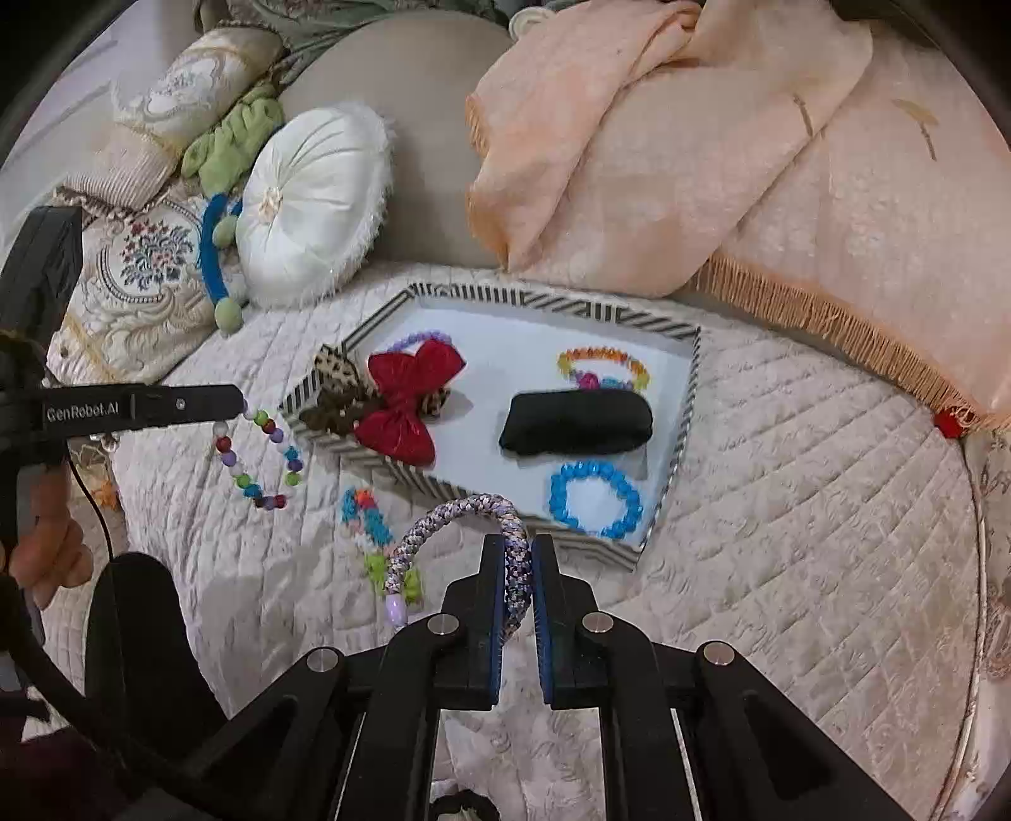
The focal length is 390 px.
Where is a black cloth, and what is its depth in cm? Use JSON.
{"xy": [608, 420], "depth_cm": 25.4}
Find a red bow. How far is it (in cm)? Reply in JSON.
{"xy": [395, 431], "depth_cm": 29.1}
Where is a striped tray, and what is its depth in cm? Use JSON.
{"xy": [500, 369], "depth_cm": 35.4}
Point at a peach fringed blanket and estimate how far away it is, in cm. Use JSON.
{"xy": [735, 149], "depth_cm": 24.1}
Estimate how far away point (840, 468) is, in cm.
23.6
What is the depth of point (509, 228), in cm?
45.2
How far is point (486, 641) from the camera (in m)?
0.075
